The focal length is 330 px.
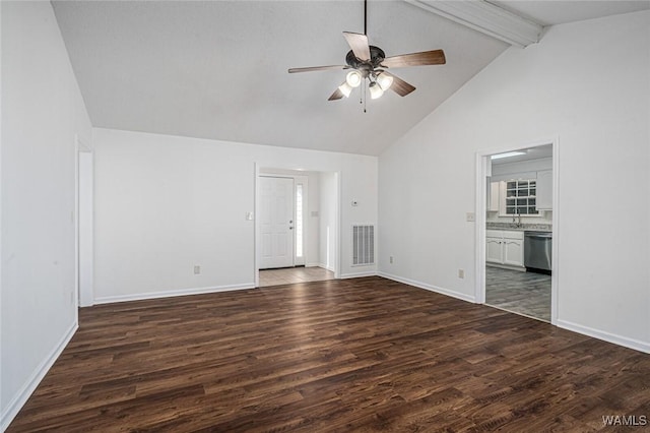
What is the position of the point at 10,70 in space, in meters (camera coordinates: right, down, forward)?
(-1.91, -0.89, 2.01)

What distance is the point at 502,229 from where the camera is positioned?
7.52 meters

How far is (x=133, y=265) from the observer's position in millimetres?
4531

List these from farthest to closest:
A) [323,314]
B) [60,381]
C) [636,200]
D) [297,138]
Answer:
[297,138], [323,314], [636,200], [60,381]

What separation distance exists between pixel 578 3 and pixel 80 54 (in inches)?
185

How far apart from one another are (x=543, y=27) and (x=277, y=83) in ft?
9.93

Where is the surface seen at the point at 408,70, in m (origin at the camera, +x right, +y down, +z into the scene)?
(1.02, -1.78, 4.03)

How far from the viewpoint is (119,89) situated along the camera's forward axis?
12.4 feet

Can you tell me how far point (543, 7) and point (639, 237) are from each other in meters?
2.30

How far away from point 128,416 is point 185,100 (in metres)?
3.41

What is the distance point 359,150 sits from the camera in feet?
19.8

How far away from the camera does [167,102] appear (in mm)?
4066

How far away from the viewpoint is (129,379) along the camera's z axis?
240 cm

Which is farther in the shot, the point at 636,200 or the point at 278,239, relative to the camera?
the point at 278,239

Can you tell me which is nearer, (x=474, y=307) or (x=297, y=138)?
(x=474, y=307)

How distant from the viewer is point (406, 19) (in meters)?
3.38

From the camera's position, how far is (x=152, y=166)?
4.65m

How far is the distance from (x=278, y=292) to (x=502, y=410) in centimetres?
352

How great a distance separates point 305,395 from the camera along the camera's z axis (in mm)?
2184

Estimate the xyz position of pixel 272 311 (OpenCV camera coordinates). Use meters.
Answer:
(-0.64, 1.17, 4.06)

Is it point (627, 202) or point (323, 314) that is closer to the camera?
point (627, 202)

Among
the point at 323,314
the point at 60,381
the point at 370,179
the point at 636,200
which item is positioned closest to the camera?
the point at 60,381

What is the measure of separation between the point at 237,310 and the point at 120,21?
126 inches
